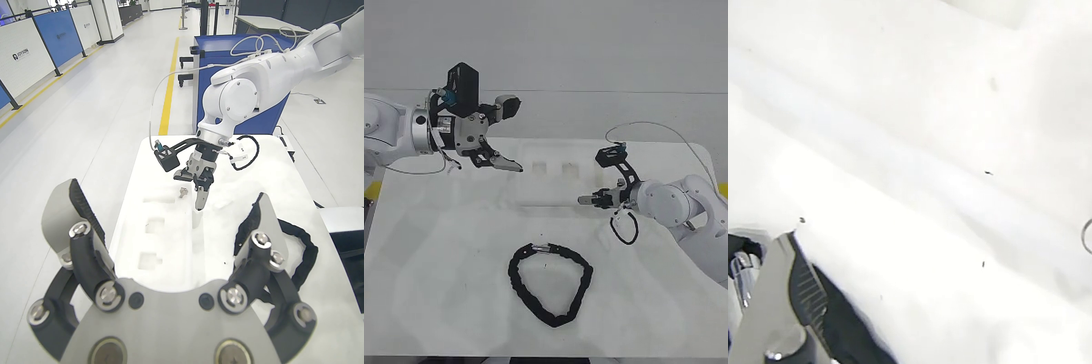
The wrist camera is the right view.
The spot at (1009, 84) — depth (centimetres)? The spot at (1009, 84) is at a depth of 16.3 cm.
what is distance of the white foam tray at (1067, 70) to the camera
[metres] From the lens, the white foam tray at (1067, 70) is about 0.149 m away.
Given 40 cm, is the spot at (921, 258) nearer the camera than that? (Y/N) Y.
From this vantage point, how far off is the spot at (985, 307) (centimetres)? The spot at (985, 307) is at a depth of 21.8 cm.
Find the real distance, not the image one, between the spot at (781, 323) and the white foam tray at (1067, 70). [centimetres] Going straight from the spot at (781, 323) to the white foam tray at (1067, 70) covers 13.3 cm.
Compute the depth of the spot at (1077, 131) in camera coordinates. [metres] In this image, the depth of the spot at (1077, 131) is roughly 0.149 m.
